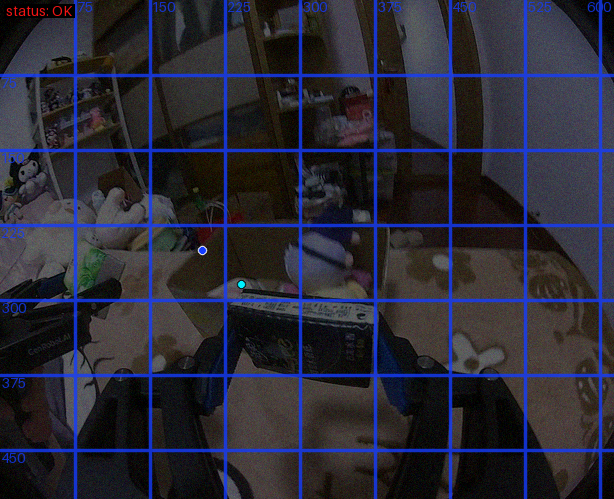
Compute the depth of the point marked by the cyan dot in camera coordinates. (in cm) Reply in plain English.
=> By my estimate, the point marked by the cyan dot is 27.6 centimeters from the camera.
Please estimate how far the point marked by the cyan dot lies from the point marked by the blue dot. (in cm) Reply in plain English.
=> A straight line from the point marked by the cyan dot to the point marked by the blue dot would be 8.4 centimeters long.
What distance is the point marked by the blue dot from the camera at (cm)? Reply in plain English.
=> From where the picture was taken, the point marked by the blue dot is about 30.8 centimeters away.
